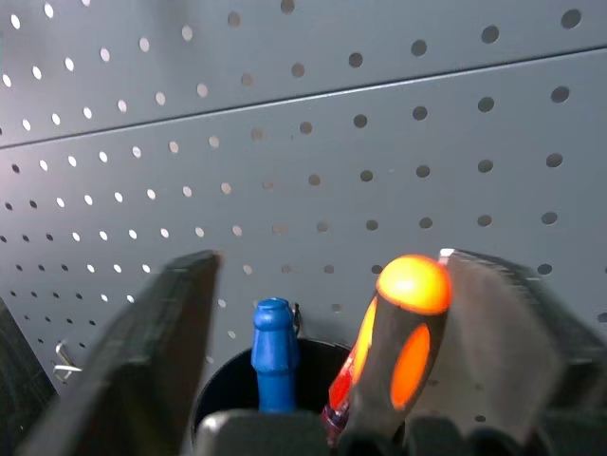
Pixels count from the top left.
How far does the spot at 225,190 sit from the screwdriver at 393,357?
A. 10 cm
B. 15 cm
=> B
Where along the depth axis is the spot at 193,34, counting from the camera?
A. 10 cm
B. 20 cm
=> B
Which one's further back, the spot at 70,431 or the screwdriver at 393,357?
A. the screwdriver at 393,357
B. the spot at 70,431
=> A
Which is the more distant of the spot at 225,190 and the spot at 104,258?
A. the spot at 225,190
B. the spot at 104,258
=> B
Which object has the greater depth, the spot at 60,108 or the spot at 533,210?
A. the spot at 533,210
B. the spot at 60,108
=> B
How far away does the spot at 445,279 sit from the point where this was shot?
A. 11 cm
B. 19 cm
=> A
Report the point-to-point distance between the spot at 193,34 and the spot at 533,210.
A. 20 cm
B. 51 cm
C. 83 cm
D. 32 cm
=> A
